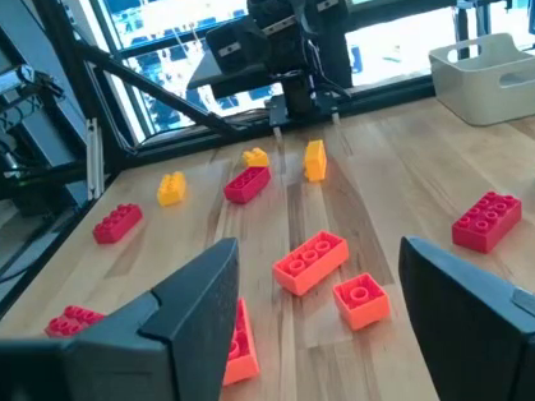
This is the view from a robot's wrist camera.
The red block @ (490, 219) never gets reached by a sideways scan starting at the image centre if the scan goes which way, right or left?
left
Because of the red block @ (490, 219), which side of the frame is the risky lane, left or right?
right
